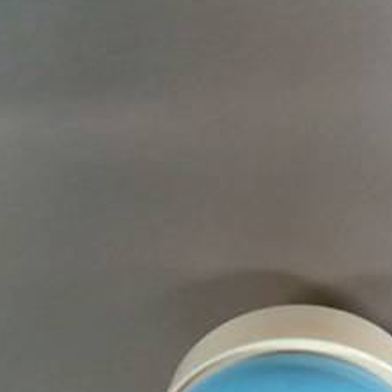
Is the surface at (373,18) nearer to the point the photo was taken from than the surface at (14,101)? Format: JSON Answer: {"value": true}
Is the surface at (190,355) nearer to the point the photo was taken from than the surface at (112,314)? Format: JSON Answer: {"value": true}
does the surface at (155,77) exceed 100mm in distance from the camera
Format: JSON Answer: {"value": true}
Could you estimate how far the surface at (6,9) is from the camera (mm)? Format: JSON Answer: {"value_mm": 161}
Please report the distance between the lens and the surface at (121,307). Use mm. Format: JSON Answer: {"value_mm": 178}
